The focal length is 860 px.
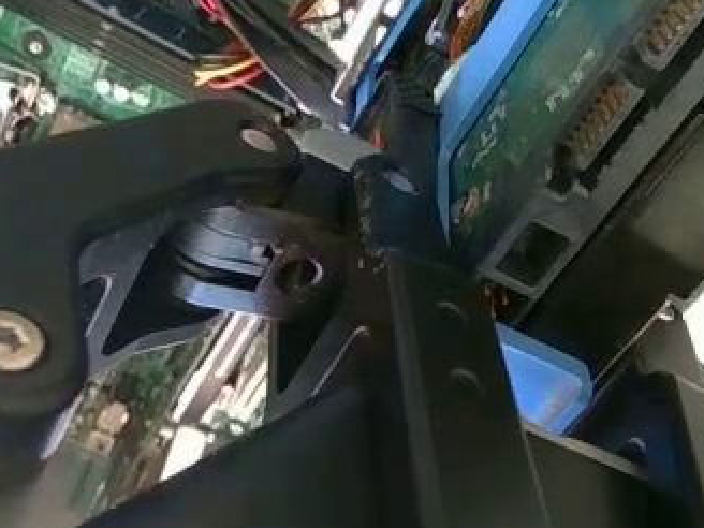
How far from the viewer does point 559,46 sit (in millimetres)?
115

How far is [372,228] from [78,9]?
0.837 ft

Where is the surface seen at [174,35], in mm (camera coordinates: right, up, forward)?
(-67, 87, 324)

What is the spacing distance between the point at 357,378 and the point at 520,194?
0.119ft

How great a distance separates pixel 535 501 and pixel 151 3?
0.292 m

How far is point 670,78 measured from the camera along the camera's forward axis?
9.8 centimetres

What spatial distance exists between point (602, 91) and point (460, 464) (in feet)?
0.178

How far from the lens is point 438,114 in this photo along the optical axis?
0.147m

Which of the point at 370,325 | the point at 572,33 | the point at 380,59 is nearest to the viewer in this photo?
the point at 370,325

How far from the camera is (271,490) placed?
0.070m

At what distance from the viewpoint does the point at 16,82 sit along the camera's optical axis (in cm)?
35.5

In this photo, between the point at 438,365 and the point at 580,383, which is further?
the point at 580,383

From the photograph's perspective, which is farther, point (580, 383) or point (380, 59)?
point (380, 59)

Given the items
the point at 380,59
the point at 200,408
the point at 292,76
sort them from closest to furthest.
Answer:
the point at 380,59 < the point at 292,76 < the point at 200,408

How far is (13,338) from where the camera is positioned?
6.9cm

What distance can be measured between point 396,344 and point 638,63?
48 mm

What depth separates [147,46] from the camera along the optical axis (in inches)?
13.05

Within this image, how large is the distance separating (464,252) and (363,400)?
41 mm

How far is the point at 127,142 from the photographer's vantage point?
0.317 ft

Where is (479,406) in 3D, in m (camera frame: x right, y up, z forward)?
(0.012, -0.013, 0.078)

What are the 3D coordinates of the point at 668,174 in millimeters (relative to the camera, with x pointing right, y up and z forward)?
(40, 11, 103)

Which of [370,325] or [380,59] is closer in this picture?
[370,325]

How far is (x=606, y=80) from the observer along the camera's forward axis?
0.335 ft
